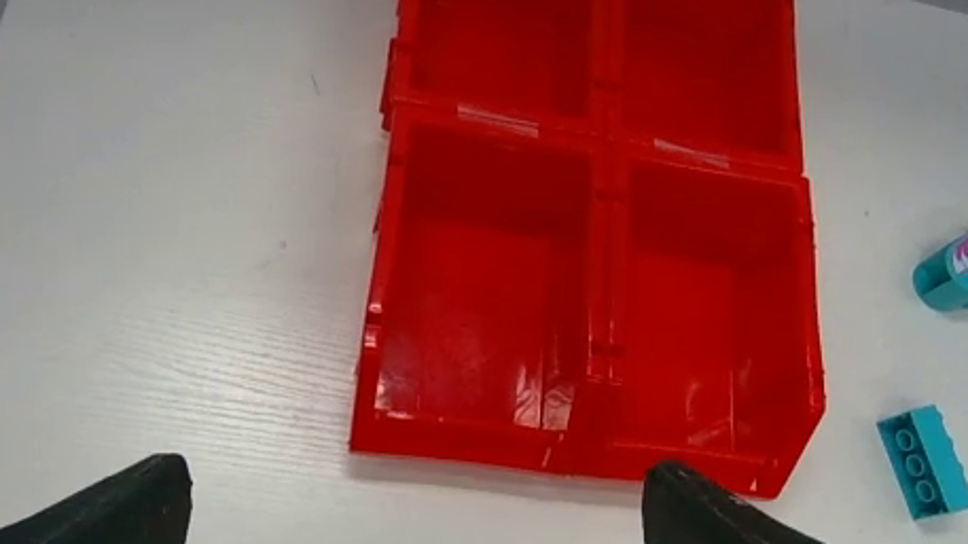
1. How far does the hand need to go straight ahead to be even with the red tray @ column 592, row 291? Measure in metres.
About 0.221 metres.
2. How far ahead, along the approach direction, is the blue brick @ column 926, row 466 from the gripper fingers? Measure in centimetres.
About 19.0 centimetres.
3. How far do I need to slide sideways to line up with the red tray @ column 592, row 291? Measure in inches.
Right 3.2 inches.
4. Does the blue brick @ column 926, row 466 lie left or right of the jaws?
Right.
